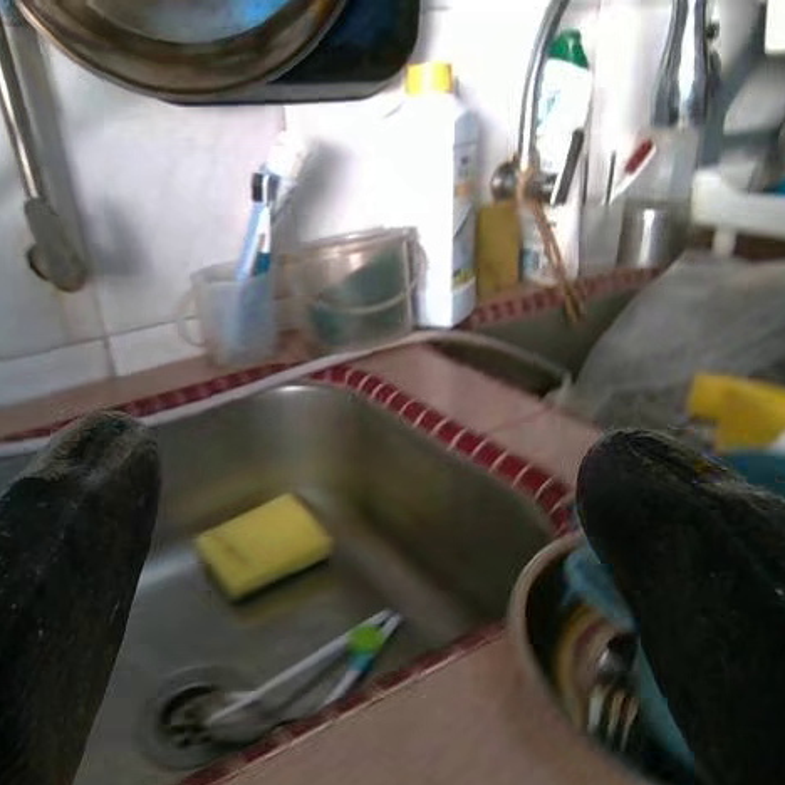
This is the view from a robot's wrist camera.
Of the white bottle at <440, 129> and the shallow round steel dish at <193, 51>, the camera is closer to the shallow round steel dish.
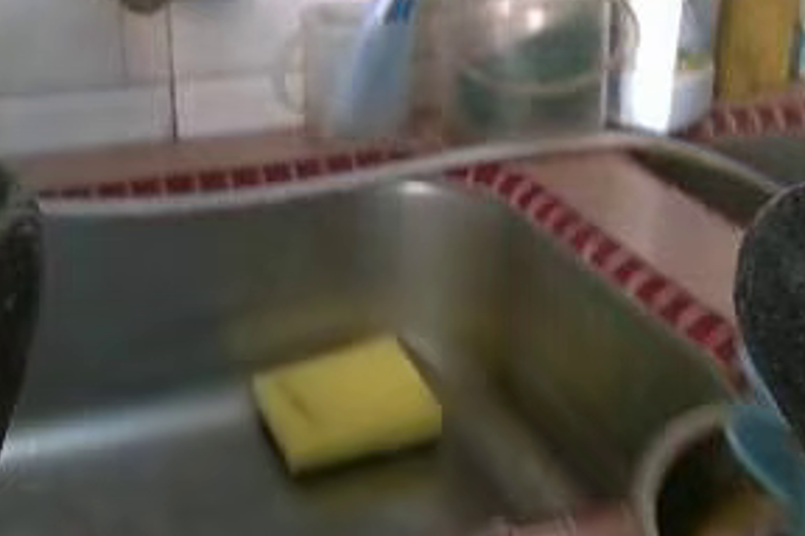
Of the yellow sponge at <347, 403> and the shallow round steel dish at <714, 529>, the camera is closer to the shallow round steel dish.
